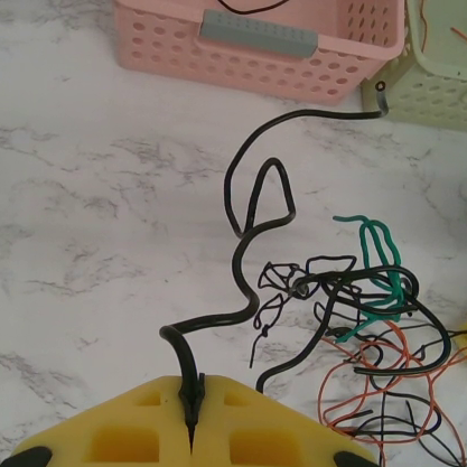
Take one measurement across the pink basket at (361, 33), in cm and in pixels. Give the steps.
Actual size ~ 20.6 cm
Edges: (118, 52), (400, 52)
Size in pixels = 400 - 118 = 282 px
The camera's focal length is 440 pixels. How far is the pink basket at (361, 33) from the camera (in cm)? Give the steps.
Distance = focal length * actual size / size in pixels = 440 * 20.6 / 282 = 32.1 cm
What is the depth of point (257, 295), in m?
0.326
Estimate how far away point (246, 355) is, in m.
0.319
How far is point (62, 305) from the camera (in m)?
0.305
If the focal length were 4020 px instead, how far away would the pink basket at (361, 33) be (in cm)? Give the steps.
Distance = focal length * actual size / size in pixels = 4020 * 20.6 / 282 = 293.7 cm
